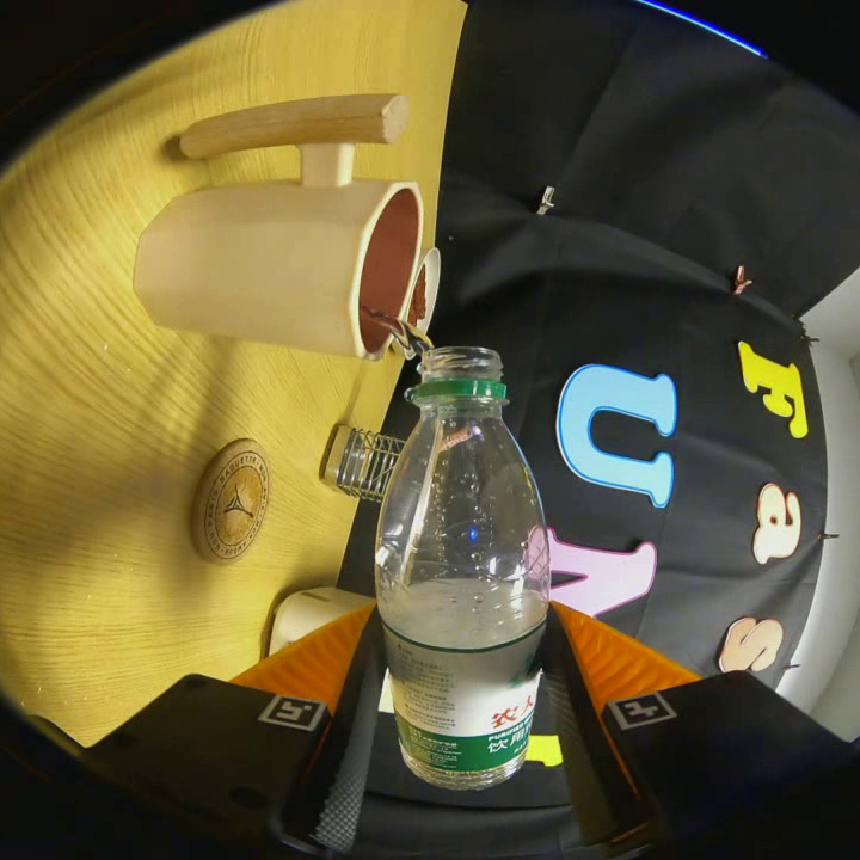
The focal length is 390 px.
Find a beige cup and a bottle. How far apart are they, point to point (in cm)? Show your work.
Beige cup: at (263, 260), depth ≈ 10.3 cm
Bottle: at (460, 557), depth ≈ 11.2 cm
Offset across the image ≈ 12.6 cm
Depth offset = 11.2 - 10.3 = 0.9 cm
Total distance = sqrt(offset across the image^2 + depth offset^2) = sqrt(12.6^2 + 0.9^2) = 12.6 cm
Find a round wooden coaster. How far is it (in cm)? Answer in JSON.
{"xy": [237, 479], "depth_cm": 21.9}
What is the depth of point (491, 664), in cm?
10.6
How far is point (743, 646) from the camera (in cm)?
68.6
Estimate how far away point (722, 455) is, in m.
0.819
